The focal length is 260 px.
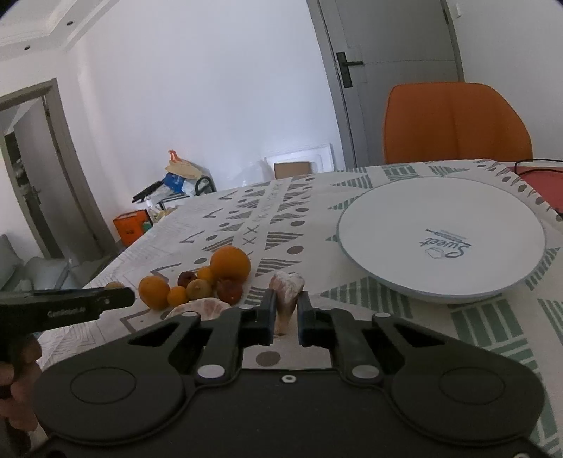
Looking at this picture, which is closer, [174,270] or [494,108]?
[174,270]

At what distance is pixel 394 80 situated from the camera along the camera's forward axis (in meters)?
1.320

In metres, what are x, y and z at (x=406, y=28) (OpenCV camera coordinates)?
(0.714, -1.248, 1.116)

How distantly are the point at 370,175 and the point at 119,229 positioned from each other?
2671mm

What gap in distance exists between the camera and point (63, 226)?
7.081 feet

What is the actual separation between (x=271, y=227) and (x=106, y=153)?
2584 millimetres

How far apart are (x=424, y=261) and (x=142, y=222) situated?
246.2 cm

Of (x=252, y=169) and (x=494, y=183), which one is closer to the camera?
(x=494, y=183)

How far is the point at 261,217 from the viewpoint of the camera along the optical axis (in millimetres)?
384

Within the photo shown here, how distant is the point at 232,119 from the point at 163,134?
25.24 inches

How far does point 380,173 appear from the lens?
17.34 inches

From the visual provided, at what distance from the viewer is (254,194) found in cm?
50.8

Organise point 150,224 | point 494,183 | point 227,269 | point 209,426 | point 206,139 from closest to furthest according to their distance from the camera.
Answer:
point 209,426 → point 227,269 → point 494,183 → point 206,139 → point 150,224

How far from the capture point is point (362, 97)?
4.688ft

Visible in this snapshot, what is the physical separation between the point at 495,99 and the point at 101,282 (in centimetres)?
104.5

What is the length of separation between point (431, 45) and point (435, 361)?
1.804 m

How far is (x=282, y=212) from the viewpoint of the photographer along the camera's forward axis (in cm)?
38.7

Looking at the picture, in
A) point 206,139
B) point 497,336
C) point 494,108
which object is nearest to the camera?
point 497,336

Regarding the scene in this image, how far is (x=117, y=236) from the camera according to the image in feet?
7.971

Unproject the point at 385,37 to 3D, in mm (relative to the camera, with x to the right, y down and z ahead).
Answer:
(578, -1183, 1190)

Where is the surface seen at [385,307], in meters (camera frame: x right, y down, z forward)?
(0.077, 0.059, 0.194)

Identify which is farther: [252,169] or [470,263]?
[252,169]

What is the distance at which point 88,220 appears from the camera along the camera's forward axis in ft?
7.421
